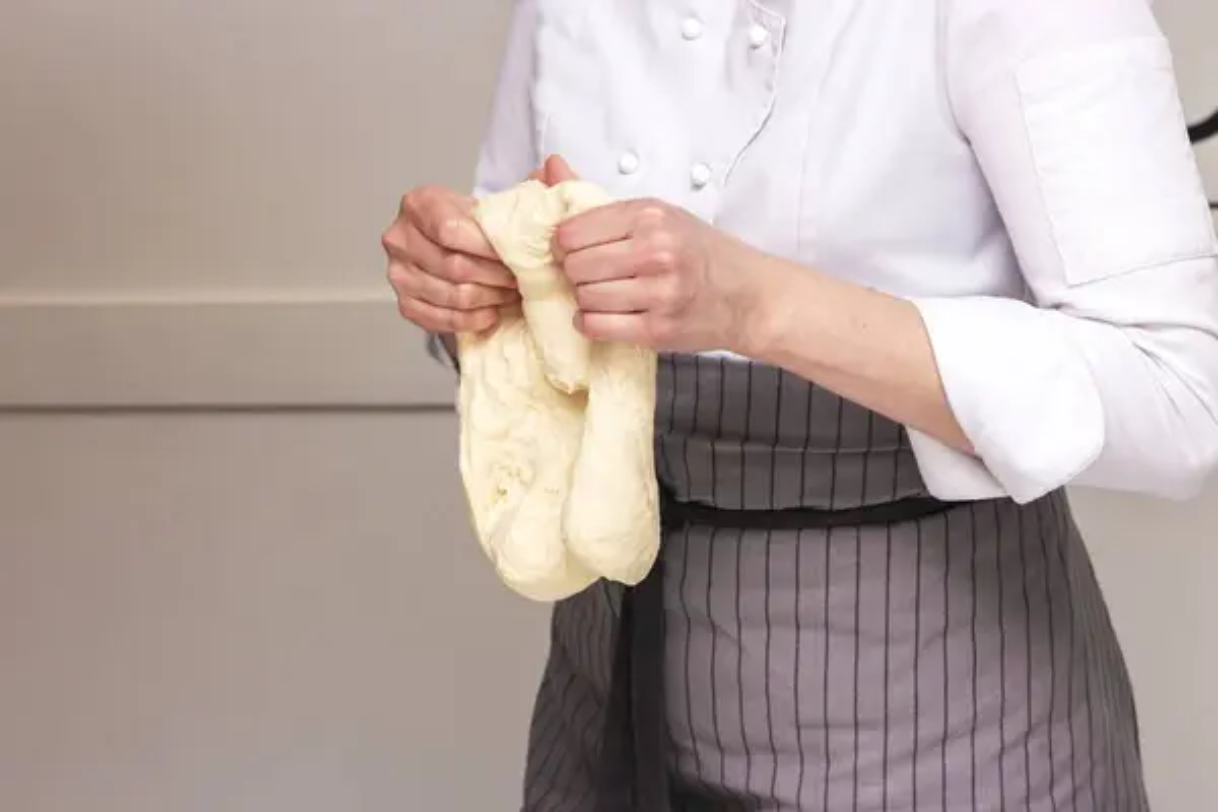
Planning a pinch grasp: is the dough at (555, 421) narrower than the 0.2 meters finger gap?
yes
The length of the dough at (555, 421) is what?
around 0.25 meters
